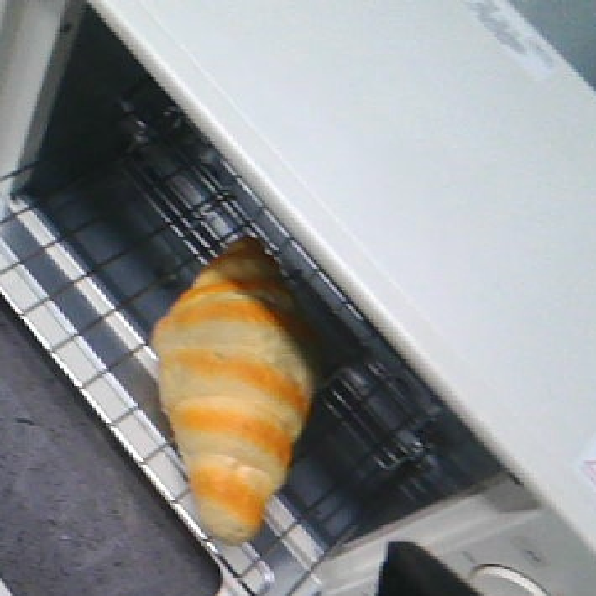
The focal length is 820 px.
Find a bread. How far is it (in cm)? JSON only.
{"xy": [229, 386], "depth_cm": 35.8}
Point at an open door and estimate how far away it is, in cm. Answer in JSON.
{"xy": [26, 556], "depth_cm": 41.5}
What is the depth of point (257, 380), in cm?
35.8
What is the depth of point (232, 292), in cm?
37.5
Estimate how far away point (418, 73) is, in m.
0.37
